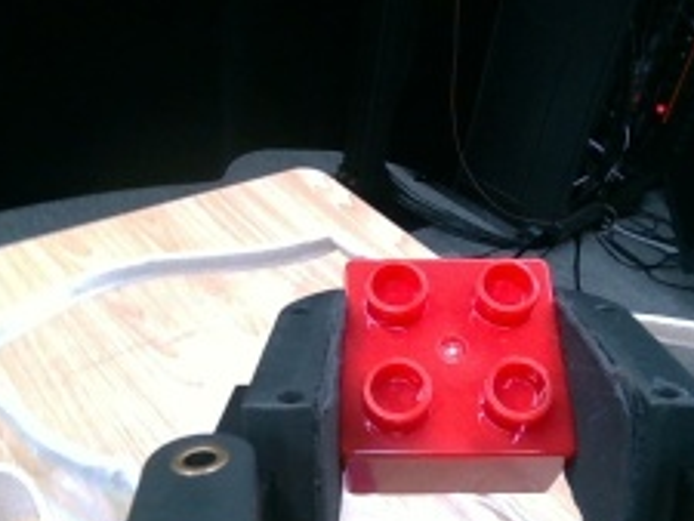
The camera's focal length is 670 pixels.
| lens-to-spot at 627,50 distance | 5.7 ft. |
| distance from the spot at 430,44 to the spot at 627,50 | 1.9 ft. |
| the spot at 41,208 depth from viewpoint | 5.1 ft. |
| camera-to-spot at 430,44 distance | 5.1 ft. |
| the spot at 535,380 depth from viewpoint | 0.3 ft. |
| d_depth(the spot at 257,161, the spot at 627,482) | 5.4 ft. |
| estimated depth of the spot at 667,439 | 0.2 ft. |
